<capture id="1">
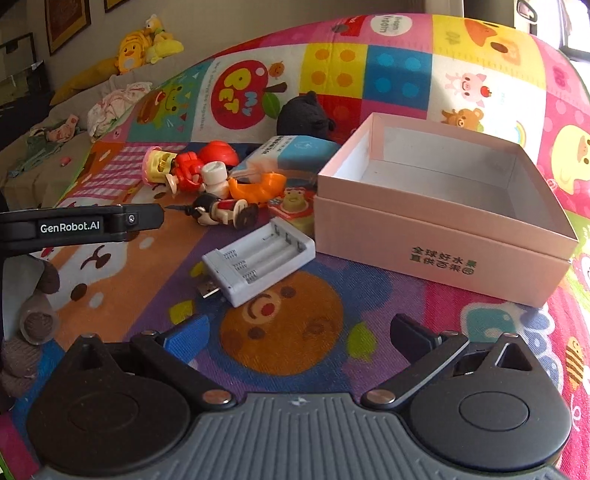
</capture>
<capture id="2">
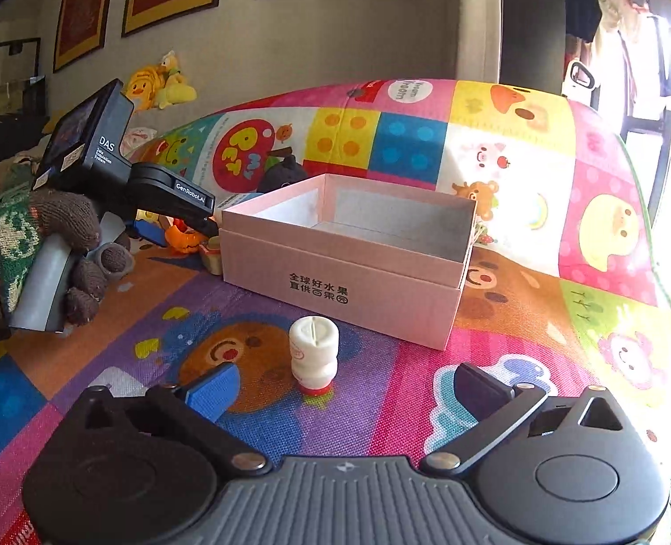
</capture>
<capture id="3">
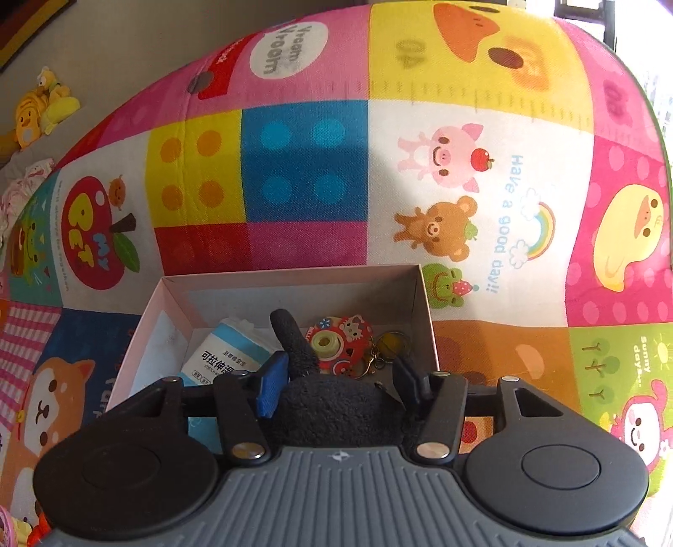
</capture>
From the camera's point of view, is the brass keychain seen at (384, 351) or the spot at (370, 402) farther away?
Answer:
brass keychain seen at (384, 351)
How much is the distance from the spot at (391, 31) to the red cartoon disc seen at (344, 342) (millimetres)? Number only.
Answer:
255
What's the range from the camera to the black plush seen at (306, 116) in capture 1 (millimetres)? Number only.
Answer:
336
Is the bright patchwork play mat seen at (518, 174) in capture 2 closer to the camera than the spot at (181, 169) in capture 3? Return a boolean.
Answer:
false
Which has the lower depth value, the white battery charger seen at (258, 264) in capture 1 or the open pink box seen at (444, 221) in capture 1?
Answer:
open pink box
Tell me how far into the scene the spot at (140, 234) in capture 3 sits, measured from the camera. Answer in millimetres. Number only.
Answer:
260
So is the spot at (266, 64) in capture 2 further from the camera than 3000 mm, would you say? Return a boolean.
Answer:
false
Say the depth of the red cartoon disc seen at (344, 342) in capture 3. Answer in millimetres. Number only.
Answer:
219
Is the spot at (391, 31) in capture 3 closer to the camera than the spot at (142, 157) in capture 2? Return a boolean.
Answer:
true
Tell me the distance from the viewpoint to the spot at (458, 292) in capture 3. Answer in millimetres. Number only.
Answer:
266
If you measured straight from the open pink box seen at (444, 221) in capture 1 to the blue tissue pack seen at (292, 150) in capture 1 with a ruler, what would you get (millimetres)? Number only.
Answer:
177
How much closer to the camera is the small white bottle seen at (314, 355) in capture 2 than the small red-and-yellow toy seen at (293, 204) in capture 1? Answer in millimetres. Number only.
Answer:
79
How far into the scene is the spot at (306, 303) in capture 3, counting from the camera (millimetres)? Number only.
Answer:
224
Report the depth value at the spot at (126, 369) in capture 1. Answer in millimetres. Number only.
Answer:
75
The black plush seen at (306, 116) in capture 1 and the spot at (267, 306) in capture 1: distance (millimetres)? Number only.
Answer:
256
